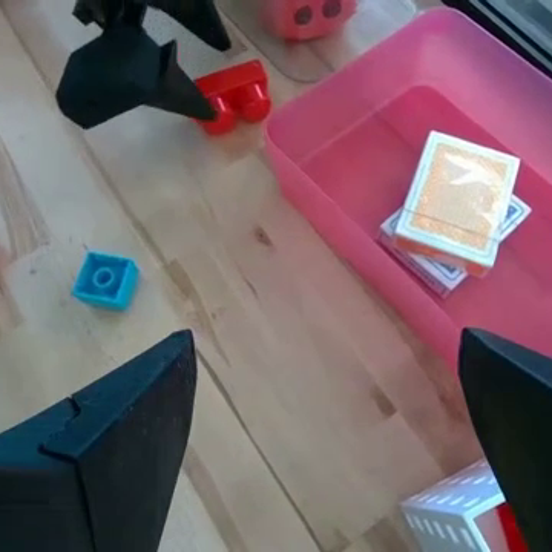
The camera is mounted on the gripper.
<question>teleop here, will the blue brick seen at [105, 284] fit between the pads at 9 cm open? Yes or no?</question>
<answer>yes</answer>
